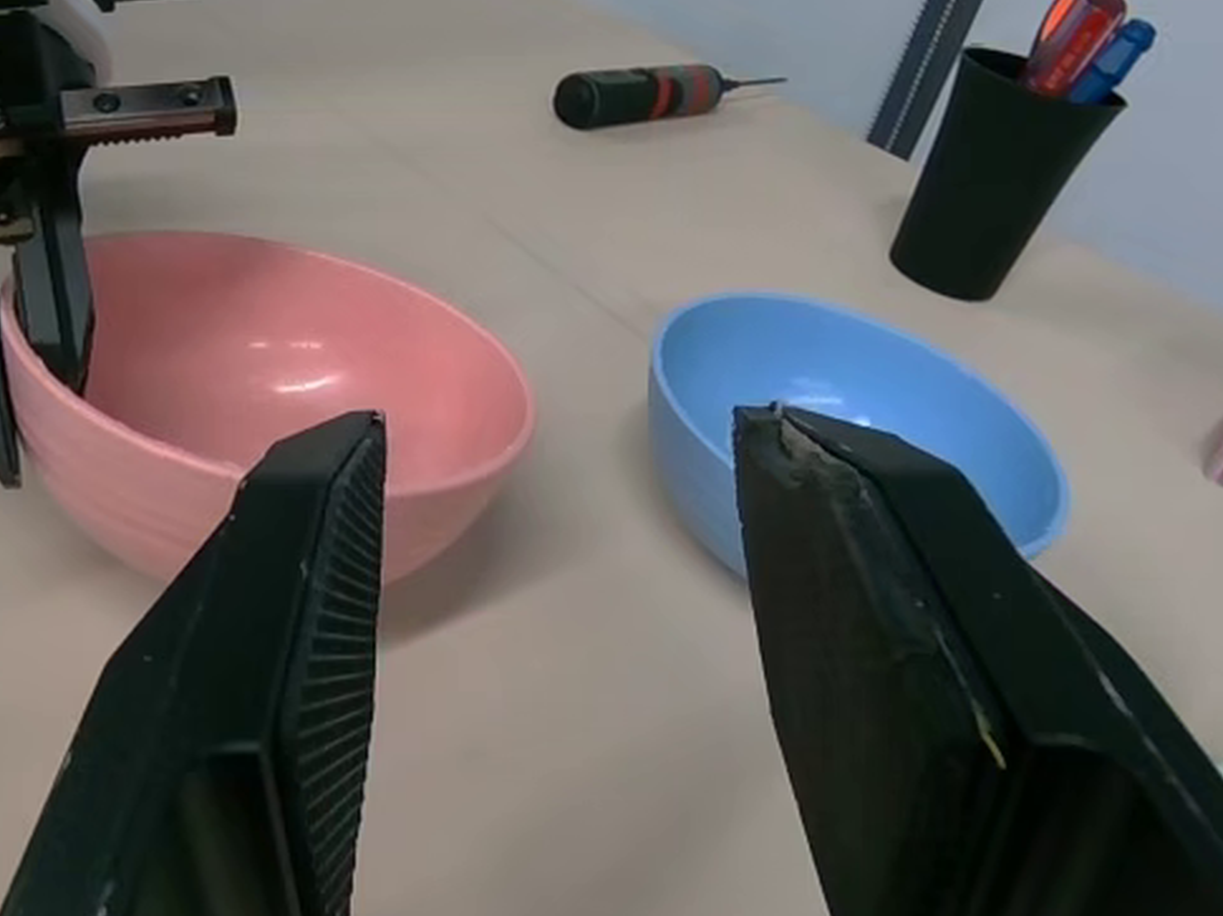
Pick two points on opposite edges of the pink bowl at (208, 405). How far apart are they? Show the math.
Physical size ≈ 13.1 cm
Edges: (14, 401), (533, 413)
Size in pixels = √((533 − 14)² + (413 − 401)²) = 519 px
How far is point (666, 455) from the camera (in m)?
0.295
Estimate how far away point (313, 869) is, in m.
0.064
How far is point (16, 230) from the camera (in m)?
0.248
